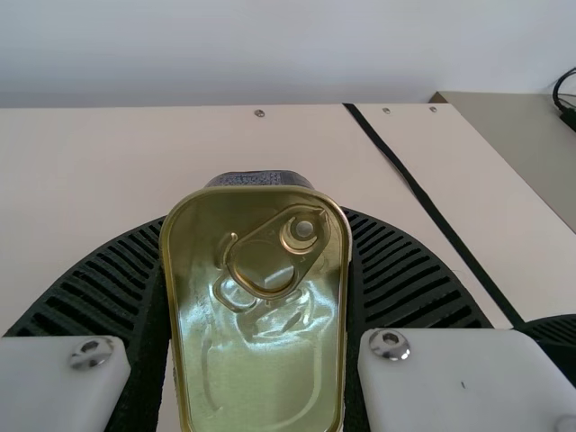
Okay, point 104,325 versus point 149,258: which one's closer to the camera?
point 104,325
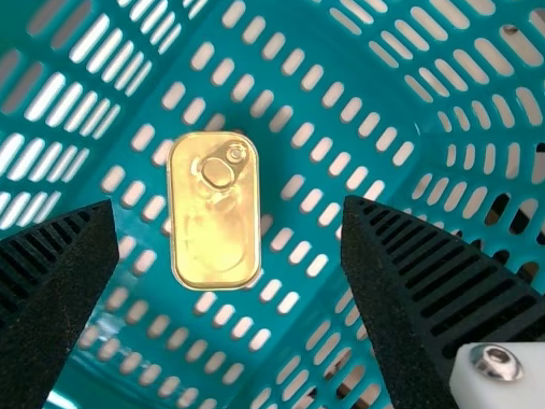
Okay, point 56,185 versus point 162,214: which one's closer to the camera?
point 56,185
